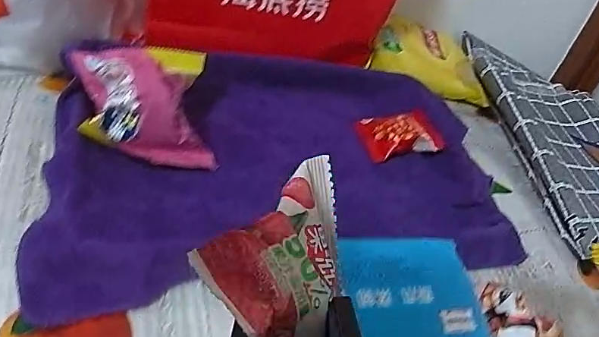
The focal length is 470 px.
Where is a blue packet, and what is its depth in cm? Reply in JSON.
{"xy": [412, 299], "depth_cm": 25.3}
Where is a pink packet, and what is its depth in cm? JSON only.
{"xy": [142, 112], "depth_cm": 30.0}
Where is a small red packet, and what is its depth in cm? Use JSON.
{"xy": [396, 136], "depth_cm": 41.4}
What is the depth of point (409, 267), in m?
0.268
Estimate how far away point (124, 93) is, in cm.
29.4
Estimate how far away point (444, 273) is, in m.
0.274
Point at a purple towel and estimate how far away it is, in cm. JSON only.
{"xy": [255, 190], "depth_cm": 35.2}
